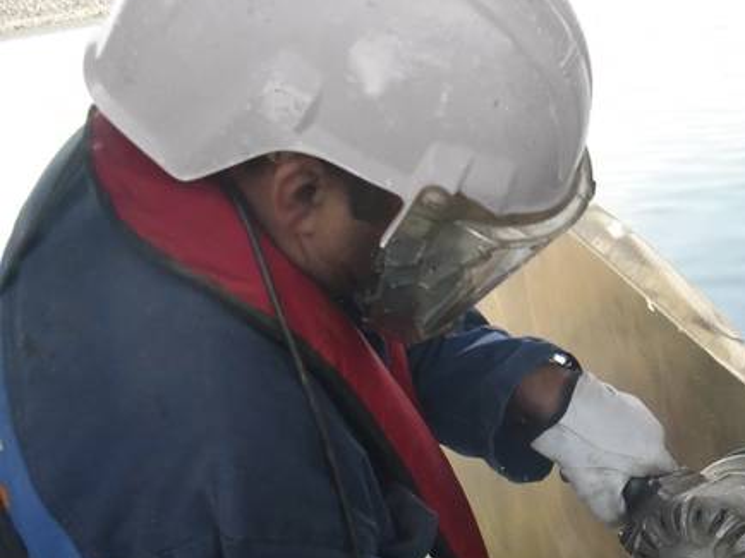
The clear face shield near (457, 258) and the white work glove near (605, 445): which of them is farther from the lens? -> The white work glove
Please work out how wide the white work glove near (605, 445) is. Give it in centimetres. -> 13 centimeters
